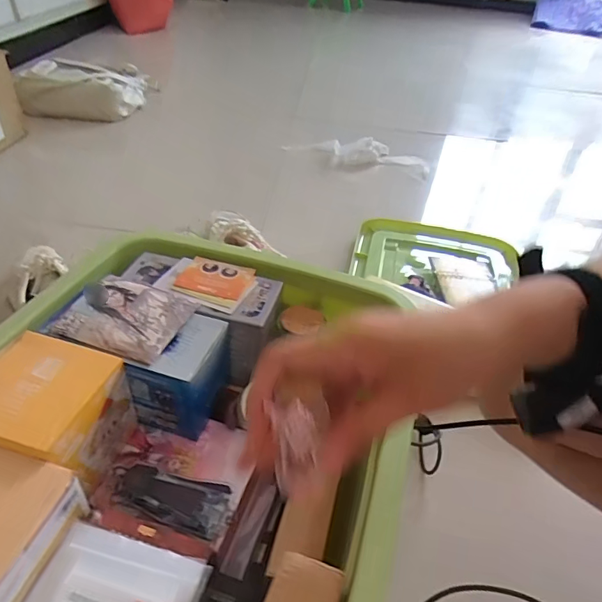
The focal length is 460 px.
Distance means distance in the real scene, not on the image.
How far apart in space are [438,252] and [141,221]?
3.202ft

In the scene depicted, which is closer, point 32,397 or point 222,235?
point 32,397

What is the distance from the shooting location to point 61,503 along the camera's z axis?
0.29 metres

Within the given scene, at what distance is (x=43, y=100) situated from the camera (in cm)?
141.2

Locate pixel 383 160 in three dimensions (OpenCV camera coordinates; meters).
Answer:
(0.233, -0.400, 1.313)

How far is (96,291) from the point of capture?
0.43 m

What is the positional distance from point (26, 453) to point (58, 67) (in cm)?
152.2

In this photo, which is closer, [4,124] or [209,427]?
[209,427]

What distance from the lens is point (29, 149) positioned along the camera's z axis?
4.221ft

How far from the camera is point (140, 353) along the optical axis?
1.231 ft

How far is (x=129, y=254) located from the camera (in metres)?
0.49

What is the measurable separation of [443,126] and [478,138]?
0.920 feet

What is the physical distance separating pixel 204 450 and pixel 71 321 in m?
0.16

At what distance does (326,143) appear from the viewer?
1333 mm

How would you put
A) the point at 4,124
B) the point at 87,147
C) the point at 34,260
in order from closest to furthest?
the point at 34,260 < the point at 4,124 < the point at 87,147

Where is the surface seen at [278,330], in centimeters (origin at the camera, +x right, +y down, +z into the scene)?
(-2.1, 2.8, 44.0)

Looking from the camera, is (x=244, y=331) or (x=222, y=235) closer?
(x=244, y=331)

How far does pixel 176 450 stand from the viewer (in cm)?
40.9

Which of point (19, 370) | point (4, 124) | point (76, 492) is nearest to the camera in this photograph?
point (76, 492)

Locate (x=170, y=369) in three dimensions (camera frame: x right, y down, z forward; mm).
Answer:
(-104, 54, 370)

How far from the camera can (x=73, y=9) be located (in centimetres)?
231.9

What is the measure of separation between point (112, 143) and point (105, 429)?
141.8 centimetres

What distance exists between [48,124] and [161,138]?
0.35 meters
